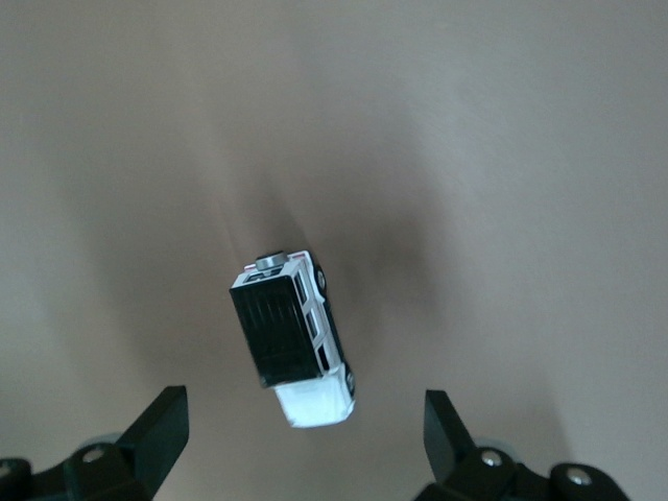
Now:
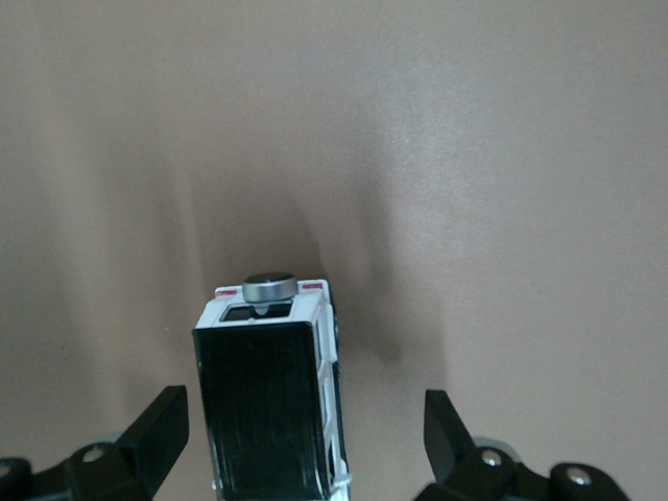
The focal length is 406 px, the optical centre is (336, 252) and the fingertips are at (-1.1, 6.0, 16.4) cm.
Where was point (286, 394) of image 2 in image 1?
[285, 316]
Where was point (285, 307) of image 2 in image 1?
[279, 269]
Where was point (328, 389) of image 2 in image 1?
[316, 315]
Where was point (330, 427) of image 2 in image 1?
[321, 337]
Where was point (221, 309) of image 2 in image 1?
[245, 276]
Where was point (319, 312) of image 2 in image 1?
[300, 270]
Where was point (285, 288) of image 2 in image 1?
[278, 259]
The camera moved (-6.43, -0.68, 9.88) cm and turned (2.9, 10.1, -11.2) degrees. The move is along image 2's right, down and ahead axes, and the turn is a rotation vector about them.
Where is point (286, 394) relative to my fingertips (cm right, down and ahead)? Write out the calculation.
Same point in image 1: (285, 316)
Lens distortion: small
With the camera's turn undone = (285, 316) rotated by (-2.9, -10.1, 11.2) degrees = (195, 321)
Parallax in x = 195 - 286 = -91 px
Pixels from centre = 195 - 336 = -141 px
Depth = (focal length * move right - pixels from centre * move ahead) / parallax = (406 * (-6.43) - (-141) * 9.88) / (-91) = (-2610.58 - (-1393.08)) / (-91) = -1217.5 / (-91) = 13.4 cm
Right of the camera = (x - centre x) * depth / focal length = (286 - 336) * 13.4 / 406 = -1.7 cm
Down from the camera = (y - centre y) * depth / focal length = (394 - 252) * 13.4 / 406 = 4.7 cm
From the fingertips = (right, down, depth) - fingertips = (-1.7, 4.7, 13.4) - (-1.1, 6.0, 16.4) = (-0.6, -1.3, -3.0) cm
Is that point where the fingertips would close? maybe
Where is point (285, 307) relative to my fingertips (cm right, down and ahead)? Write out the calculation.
Same point in image 1: (279, 269)
Lens distortion: small
With the camera's turn undone = (279, 269) rotated by (-2.9, -10.1, 11.2) degrees = (199, 272)
Parallax in x = 199 - 285 = -86 px
Pixels from centre = 199 - 336 = -137 px
Depth = (focal length * move right - pixels from centre * move ahead) / parallax = (406 * (-6.43) - (-137) * 9.88) / (-86) = (-2610.58 - (-1353.56)) / (-86) = -1257.02 / (-86) = 14.6 cm
Right of the camera = (x - centre x) * depth / focal length = (285 - 336) * 14.6 / 406 = -1.8 cm
Down from the camera = (y - centre y) * depth / focal length = (307 - 252) * 14.6 / 406 = 2.0 cm
From the fingertips = (right, down, depth) - fingertips = (-1.8, 2.0, 14.6) - (-1.1, 6.0, 16.4) = (-0.7, -4.0, -1.8) cm
Is that point where the fingertips would close? no
